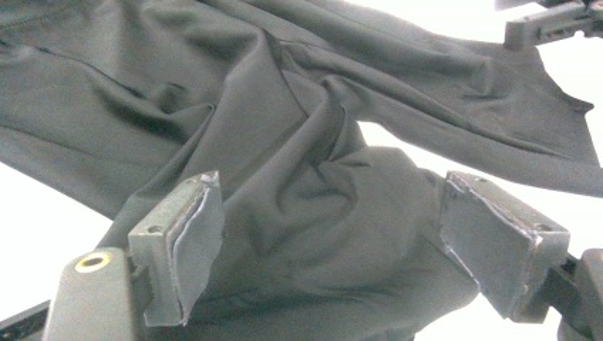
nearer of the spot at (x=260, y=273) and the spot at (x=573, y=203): The spot at (x=260, y=273).
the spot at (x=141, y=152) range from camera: 16 centimeters.
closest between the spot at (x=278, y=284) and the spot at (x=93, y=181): The spot at (x=278, y=284).
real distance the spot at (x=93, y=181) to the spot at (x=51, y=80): 7 centimeters.
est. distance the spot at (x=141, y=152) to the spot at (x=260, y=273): 9 centimeters.
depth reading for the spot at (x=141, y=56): 20 centimeters.
